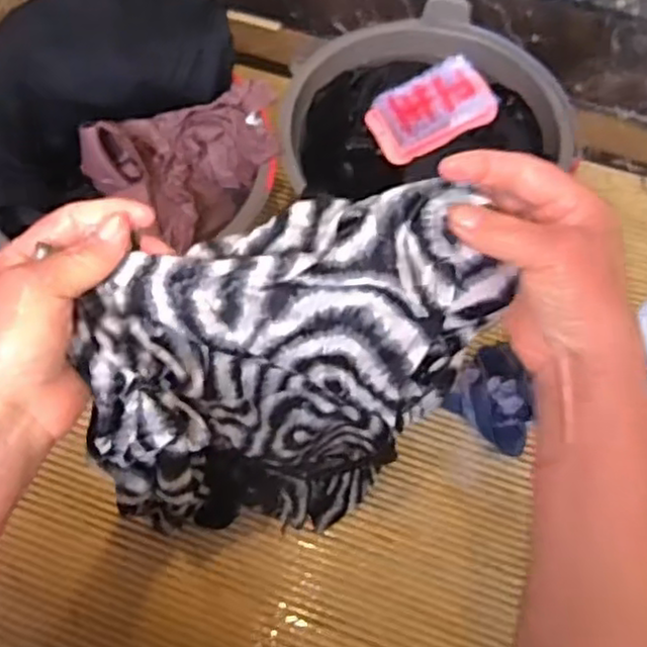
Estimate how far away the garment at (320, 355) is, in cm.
50.9
